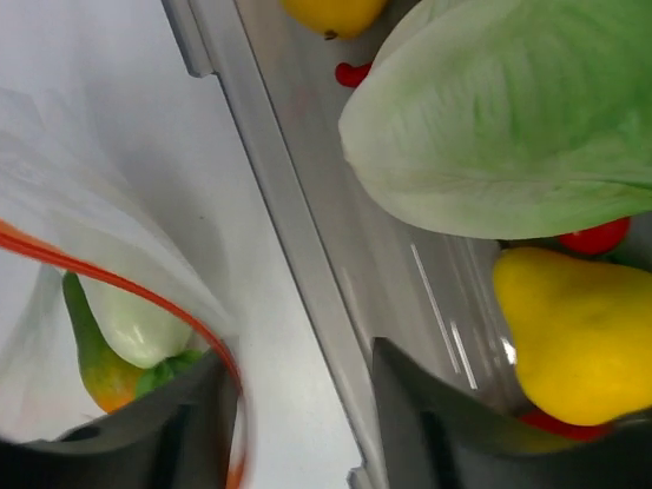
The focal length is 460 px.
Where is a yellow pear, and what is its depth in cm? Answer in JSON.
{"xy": [597, 326], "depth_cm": 18.4}
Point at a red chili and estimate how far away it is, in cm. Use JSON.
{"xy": [348, 76], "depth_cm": 24.0}
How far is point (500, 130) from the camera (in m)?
0.136
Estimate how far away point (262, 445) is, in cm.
33.6
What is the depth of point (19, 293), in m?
0.364
